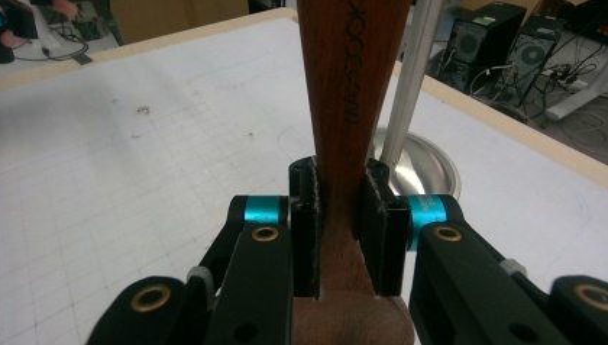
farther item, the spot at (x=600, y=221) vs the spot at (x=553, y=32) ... spot at (x=553, y=32)
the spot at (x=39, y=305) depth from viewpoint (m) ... 0.235
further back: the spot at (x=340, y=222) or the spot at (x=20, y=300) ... spot at (x=20, y=300)
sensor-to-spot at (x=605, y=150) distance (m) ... 1.313
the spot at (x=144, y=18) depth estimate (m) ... 1.683
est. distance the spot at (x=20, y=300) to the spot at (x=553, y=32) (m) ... 1.858
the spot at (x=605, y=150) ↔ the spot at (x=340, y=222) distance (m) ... 1.752
